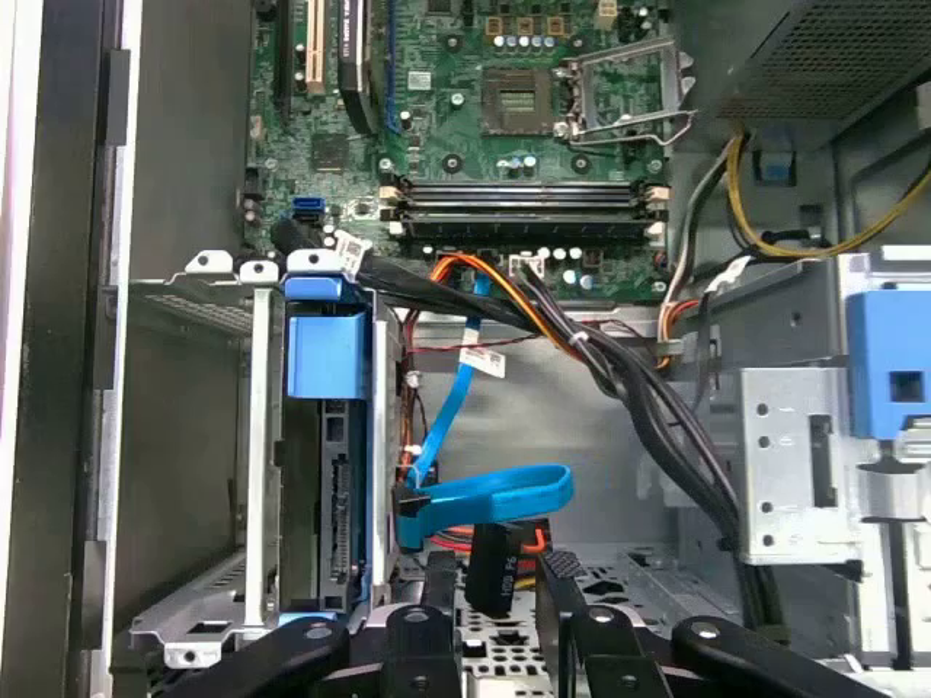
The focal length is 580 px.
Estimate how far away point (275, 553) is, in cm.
18.7
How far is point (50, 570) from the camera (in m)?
0.16
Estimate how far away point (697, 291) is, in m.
0.34
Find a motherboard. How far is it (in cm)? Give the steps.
Position in the image: (412, 122)
Edge pixels: (249, 141), (663, 152)
Span in the image = √((663 - 249)² + (152 - 141)²) = 414 px
Real span ≈ 24.2 cm
Depth = focal length · real span / span in the image = 580 · 24.2 / 414 = 33.9 cm
